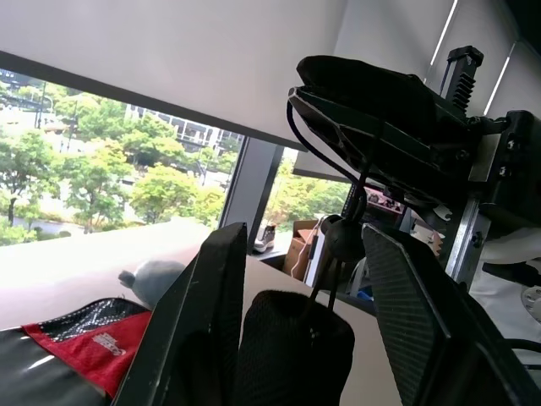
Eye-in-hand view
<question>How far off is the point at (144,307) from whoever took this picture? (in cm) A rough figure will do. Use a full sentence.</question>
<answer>From where the picture was taken, the point at (144,307) is about 35 cm away.</answer>
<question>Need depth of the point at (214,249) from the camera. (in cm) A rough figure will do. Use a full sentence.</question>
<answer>The depth of the point at (214,249) is 8 cm.</answer>
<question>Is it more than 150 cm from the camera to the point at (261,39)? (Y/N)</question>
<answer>N.</answer>
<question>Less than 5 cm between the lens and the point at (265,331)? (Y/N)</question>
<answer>N.</answer>
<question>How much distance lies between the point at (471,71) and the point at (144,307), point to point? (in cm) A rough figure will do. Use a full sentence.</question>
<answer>The straight-line distance between the point at (471,71) and the point at (144,307) is 35 cm.</answer>
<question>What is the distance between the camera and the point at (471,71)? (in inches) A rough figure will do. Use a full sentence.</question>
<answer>The z-distance from the camera to the point at (471,71) is 7 in.</answer>
